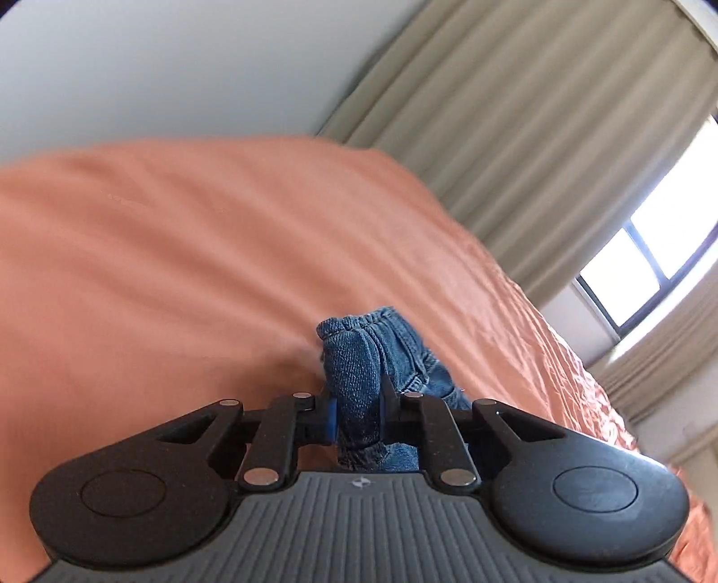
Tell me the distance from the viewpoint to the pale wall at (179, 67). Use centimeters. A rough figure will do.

~56 centimetres

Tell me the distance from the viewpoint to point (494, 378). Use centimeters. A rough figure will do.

~46 centimetres

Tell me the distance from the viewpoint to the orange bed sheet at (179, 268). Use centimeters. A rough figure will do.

~24 centimetres

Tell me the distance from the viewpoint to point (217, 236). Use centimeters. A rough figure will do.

~28 centimetres

